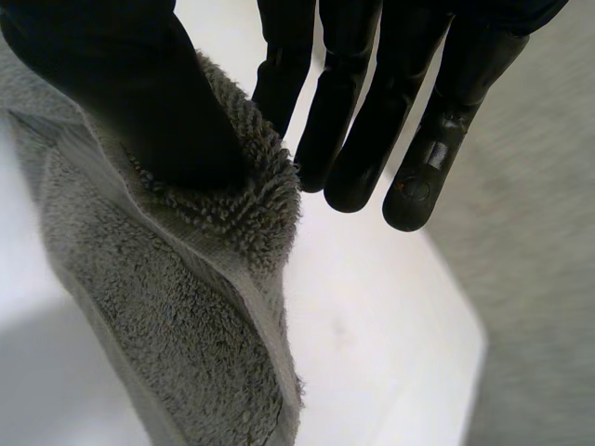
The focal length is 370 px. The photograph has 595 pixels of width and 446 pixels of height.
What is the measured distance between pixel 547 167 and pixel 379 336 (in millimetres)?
406

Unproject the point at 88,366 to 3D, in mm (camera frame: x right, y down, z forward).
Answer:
(-140, 100, 247)

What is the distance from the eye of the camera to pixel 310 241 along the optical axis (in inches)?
18.35

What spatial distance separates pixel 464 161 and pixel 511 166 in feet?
0.252

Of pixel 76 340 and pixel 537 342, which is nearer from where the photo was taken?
pixel 76 340

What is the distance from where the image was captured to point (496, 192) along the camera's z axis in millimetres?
647

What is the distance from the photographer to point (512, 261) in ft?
2.180

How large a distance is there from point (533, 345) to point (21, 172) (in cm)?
82.2

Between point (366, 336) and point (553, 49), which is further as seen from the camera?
point (553, 49)

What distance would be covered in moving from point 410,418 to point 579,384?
44.4 centimetres

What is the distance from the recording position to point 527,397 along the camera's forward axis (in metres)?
0.719

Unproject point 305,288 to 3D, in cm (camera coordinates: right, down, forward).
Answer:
(1.3, 7.8, 42.0)

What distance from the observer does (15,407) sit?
8.44 inches

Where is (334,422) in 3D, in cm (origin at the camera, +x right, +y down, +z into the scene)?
(4.0, 20.0, 36.0)

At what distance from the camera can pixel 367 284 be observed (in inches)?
19.97

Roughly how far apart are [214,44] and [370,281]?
40.6cm

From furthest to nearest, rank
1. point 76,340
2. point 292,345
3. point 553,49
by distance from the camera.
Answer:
1. point 553,49
2. point 292,345
3. point 76,340

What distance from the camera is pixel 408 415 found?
0.437 meters

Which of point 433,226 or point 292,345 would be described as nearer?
point 292,345

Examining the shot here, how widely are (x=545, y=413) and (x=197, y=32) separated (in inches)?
36.17

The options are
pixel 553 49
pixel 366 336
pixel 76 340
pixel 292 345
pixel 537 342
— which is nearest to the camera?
pixel 76 340

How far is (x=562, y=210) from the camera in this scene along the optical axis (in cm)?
60.1

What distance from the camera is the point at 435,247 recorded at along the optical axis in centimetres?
73.7
